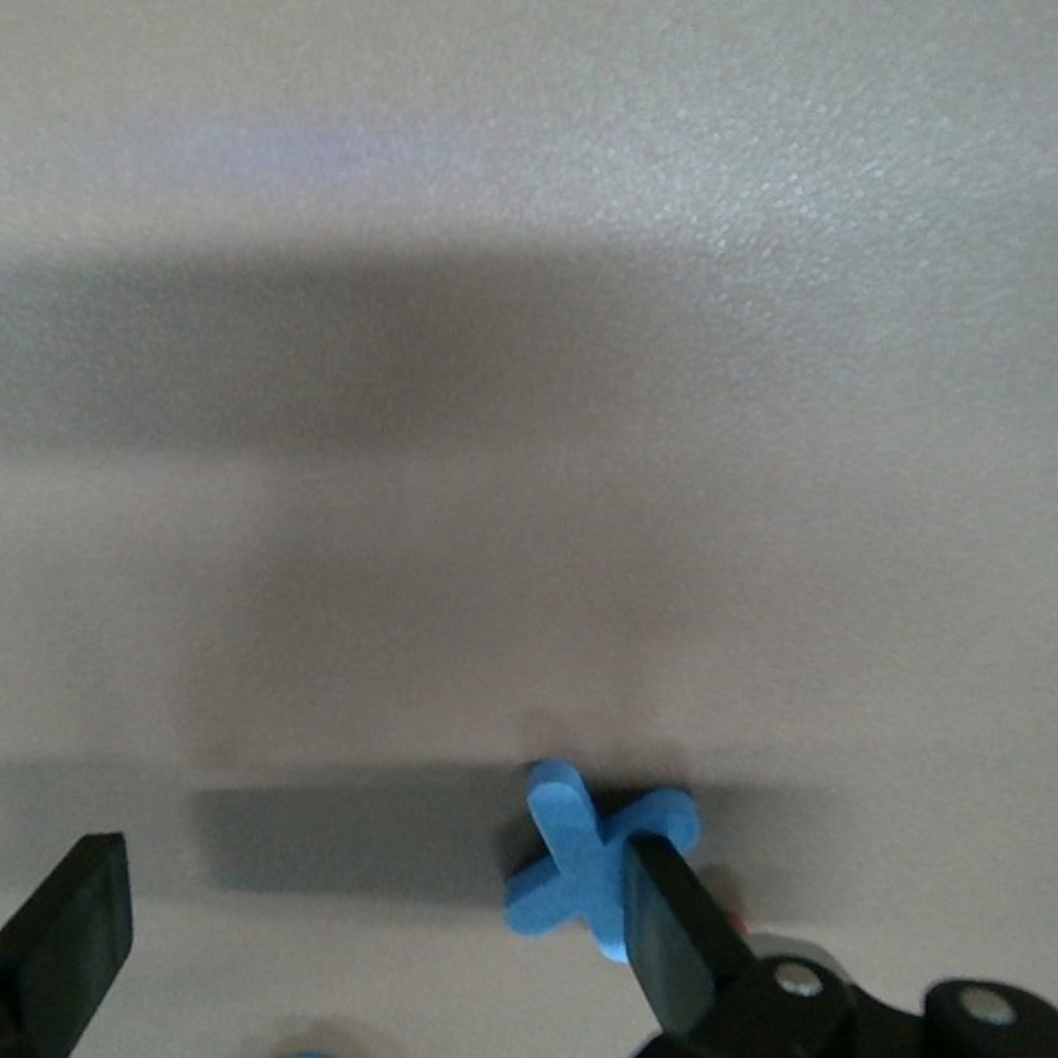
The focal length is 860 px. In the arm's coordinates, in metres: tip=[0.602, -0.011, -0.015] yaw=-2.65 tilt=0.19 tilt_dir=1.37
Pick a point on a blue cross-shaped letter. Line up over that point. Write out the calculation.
Blue cross-shaped letter: at (576, 882)
Where the gripper would land: (380, 842)
Gap right in the image ≈ 0.036 m
Gap up in the image ≈ 0.004 m
Image right, in the arm's axes = (cos(yaw), sin(yaw)) = (cos(-2.65), sin(-2.65)) = (-0.882, -0.472)
Image up, in the arm's axes = (-sin(yaw), cos(yaw)) = (0.472, -0.882)
Move = gap right × image right + gap up × image up = 0.036 × (-0.882, -0.472) + 0.004 × (0.472, -0.882) = (-0.030, -0.021) m
New position = tip + move = (0.602, -0.011) + (-0.030, -0.021) = (0.572, -0.032) m
Length of the move = √((-0.030)² + (-0.021)²) = 0.037 m
Lined up to begin with (within 0.02 m)? 0.037 ≥ 0.02, so no
